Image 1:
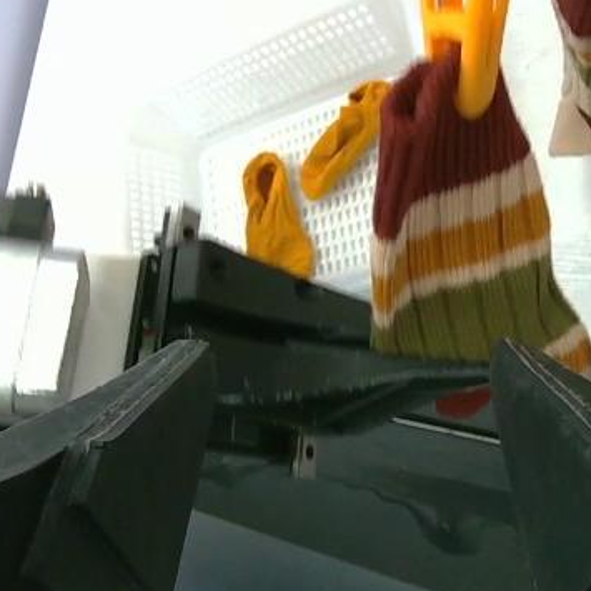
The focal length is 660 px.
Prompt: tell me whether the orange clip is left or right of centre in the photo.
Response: right

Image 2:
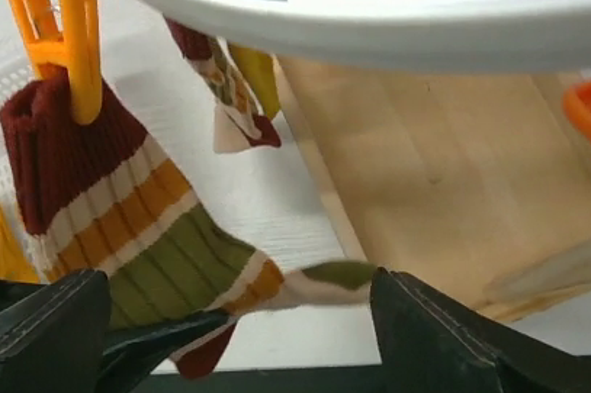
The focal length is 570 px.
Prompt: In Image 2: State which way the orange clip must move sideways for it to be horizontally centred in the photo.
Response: right

